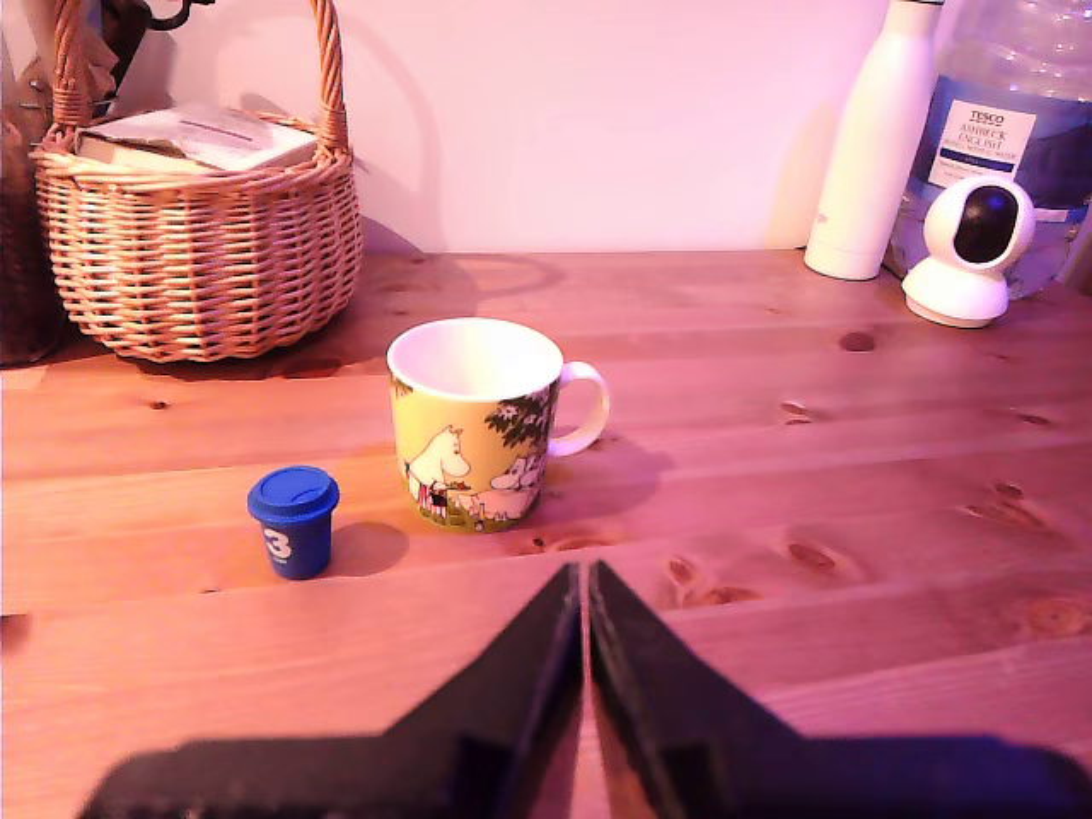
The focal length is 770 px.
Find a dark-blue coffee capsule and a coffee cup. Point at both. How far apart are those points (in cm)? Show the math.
Dark-blue coffee capsule: at (294, 521), depth ≈ 31.2 cm
Coffee cup: at (482, 424), depth ≈ 33.5 cm
Gap in the image plane ≈ 8.3 cm
Depth gap = 33.5 - 31.2 = 2.3 cm
Distance = sqrt(gap in the image plane^2 + depth gap^2) = sqrt(8.3^2 + 2.3^2) = 8.6 cm
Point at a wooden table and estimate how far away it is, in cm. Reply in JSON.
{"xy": [819, 495], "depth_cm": 42.1}
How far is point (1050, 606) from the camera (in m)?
0.359
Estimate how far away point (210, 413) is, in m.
0.447
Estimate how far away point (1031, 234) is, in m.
0.607
